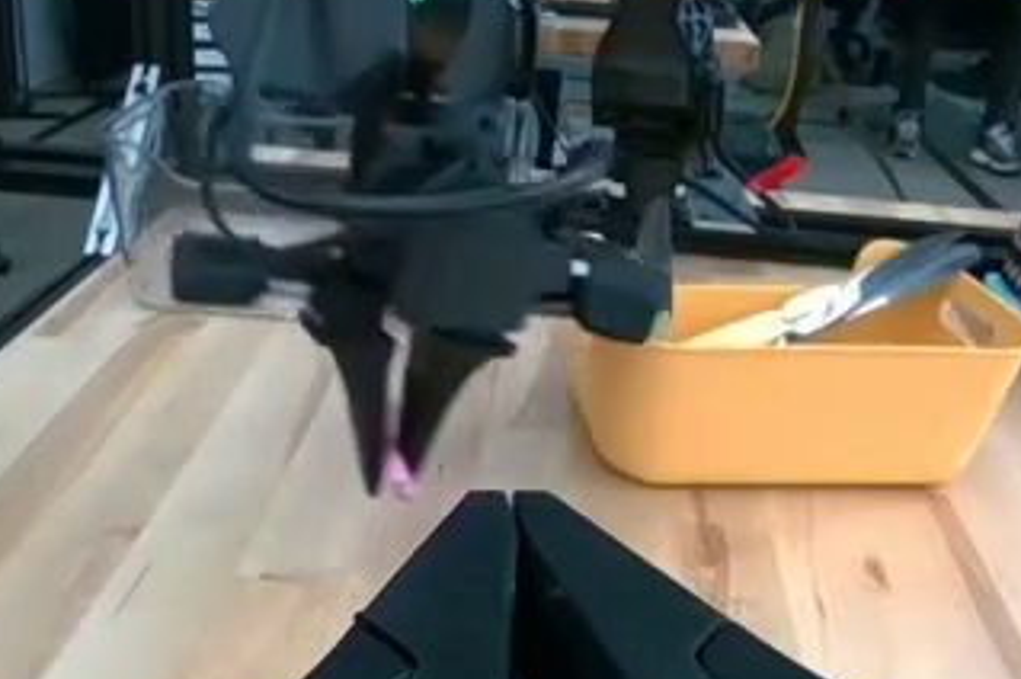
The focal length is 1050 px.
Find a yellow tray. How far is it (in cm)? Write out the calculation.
Location: (862, 405)
Endpoints: (589, 437), (1018, 368)
Size in pixels = √((1018 − 589)² + (437 − 368)²) = 435 px
Real size ≈ 18.9 cm
Distance = focal length × real size ÷ size in pixels = 1050 × 18.9 ÷ 435 = 45.6 cm
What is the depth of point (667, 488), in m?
0.478
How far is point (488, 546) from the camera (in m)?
0.091
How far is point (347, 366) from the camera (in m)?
0.384
